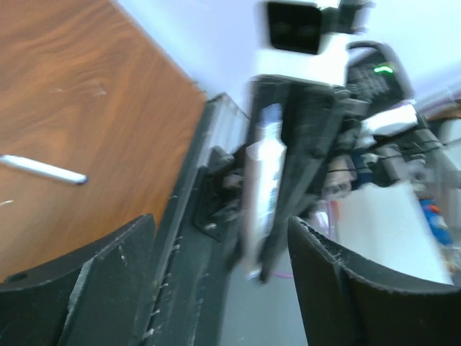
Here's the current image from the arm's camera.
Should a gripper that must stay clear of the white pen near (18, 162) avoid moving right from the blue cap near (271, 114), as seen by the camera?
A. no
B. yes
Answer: A. no
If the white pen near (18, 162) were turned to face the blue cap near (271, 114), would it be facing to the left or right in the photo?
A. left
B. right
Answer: B. right
